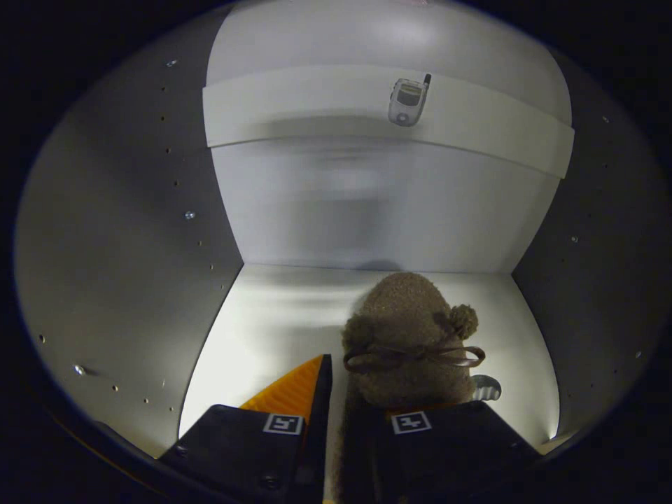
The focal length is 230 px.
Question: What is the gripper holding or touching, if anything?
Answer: A fuzzy brown plush item

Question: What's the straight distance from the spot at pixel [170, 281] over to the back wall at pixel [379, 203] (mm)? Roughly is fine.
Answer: about 187 millimeters

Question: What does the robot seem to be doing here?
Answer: It seems to be picking up or placing a fuzzy brown plush item inside a pale, box-like space.

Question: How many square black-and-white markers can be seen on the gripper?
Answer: Two

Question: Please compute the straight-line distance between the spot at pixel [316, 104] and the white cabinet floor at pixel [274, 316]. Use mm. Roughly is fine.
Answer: about 208 millimeters

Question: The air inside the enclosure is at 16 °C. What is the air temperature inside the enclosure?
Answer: The air inside the enclosure is at 16 °C.

